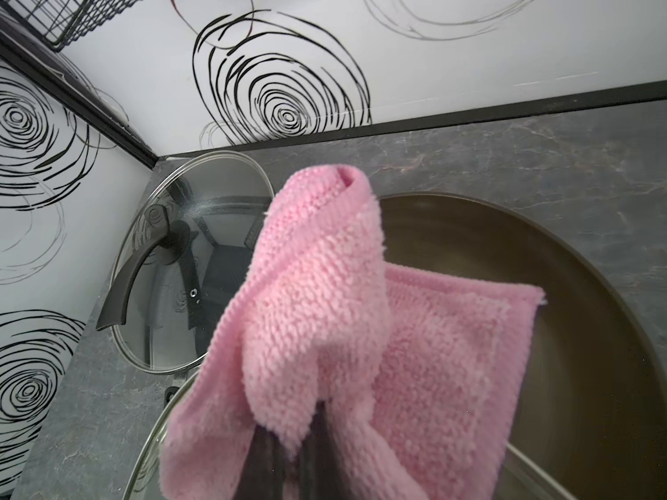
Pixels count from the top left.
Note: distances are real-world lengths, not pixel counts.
Measured point to point, pixel (538,35) and pixel (72,365) are 87.1 centimetres apart.
Taking depth into account, pixel (553,126) and pixel (316,125) are 32.6 centimetres apart.
The range from the camera to pixel (556,452) is 23.8 centimetres.
How much farther pixel (316,125) is than pixel (538,35) from the camera: 17.7 centimetres.
The distance of pixel (328,326) from pixel (520,269) is about 24.8 centimetres.
